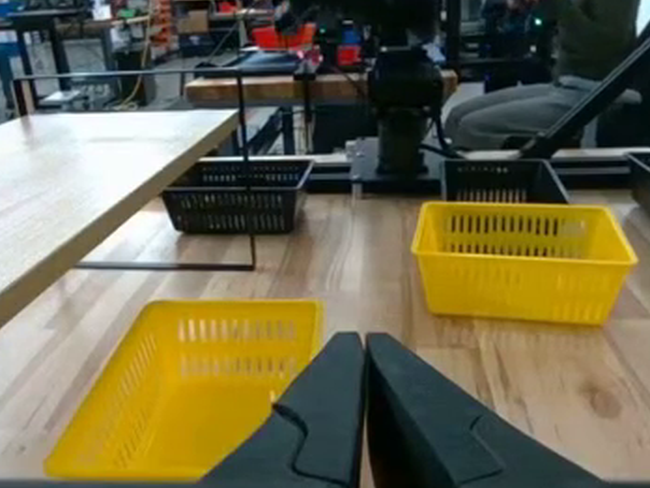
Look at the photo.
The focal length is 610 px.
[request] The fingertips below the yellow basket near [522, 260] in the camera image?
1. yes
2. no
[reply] 1. yes
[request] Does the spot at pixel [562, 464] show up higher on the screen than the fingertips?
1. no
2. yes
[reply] 1. no
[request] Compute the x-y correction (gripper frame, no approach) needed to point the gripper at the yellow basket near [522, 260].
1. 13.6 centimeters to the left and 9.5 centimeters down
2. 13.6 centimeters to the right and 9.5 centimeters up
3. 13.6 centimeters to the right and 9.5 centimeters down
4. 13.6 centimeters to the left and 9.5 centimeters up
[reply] 3. 13.6 centimeters to the right and 9.5 centimeters down
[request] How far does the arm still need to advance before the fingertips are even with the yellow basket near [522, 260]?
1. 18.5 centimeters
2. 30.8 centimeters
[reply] 2. 30.8 centimeters
